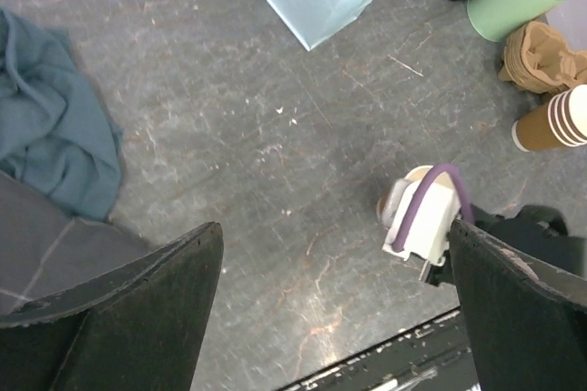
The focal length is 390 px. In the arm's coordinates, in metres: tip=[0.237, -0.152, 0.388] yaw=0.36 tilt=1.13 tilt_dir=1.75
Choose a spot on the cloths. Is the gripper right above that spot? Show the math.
Cloths: at (30, 135)
Going straight down, the gripper lands at: (229, 256)
Gap right in the picture: about -0.206 m
Gap up in the picture: about 0.117 m
Picture right, in the arm's axes = (cos(yaw), sin(yaw)) = (cos(0.36), sin(0.36)) = (0.936, 0.352)
Picture up, in the arm's axes = (-sin(yaw), cos(yaw)) = (-0.352, 0.936)
Move = gap right * picture right + gap up * picture up = -0.206 * (0.936, 0.352) + 0.117 * (-0.352, 0.936) = (-0.234, 0.037) m
Target = tip + move = (0.237, -0.152) + (-0.234, 0.037) = (0.003, -0.115) m
Length of the move = sqrt((-0.234)^2 + 0.037^2) = 0.237 m
Lined up (within 0.02 m)? 0.237 >= 0.02, so no
